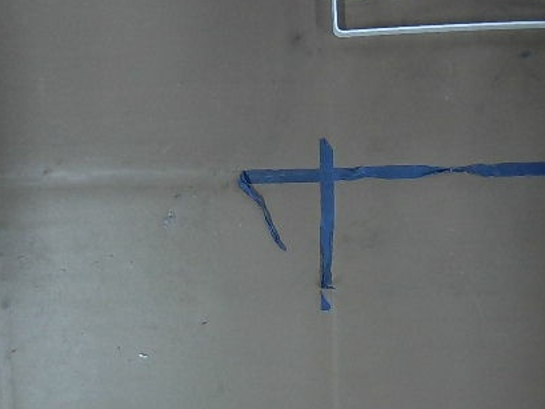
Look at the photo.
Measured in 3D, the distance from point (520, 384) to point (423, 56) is 0.256 m.
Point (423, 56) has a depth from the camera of 0.455 m.
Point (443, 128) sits 0.458 m from the camera.
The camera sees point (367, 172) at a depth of 0.459 m.
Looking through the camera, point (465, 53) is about 0.455 m away.
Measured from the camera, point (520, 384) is 0.466 m away.
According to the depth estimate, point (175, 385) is 0.467 m from the camera.
